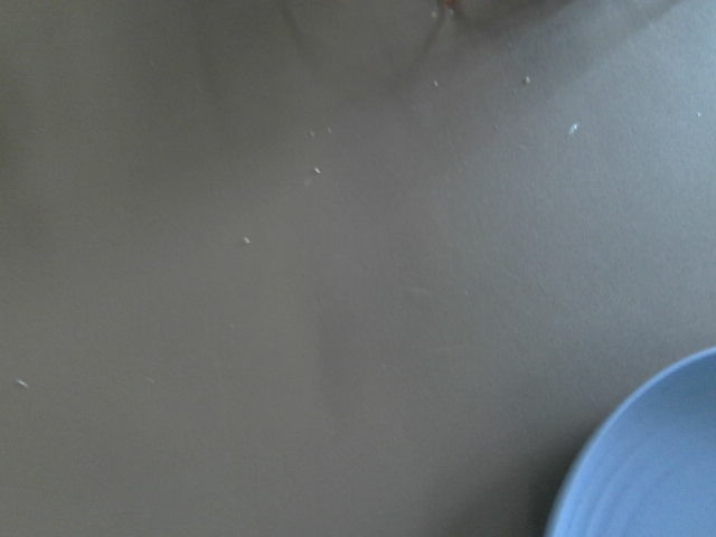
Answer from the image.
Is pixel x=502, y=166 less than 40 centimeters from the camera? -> Yes.
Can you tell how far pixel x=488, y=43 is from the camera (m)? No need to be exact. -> It's about 0.25 meters away.
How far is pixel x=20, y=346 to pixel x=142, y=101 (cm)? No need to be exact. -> Just about 10 centimeters.
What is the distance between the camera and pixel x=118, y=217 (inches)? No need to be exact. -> I'd estimate 8 inches.
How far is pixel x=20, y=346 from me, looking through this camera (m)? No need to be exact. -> 0.18 meters from the camera.
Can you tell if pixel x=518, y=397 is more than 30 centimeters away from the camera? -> No.
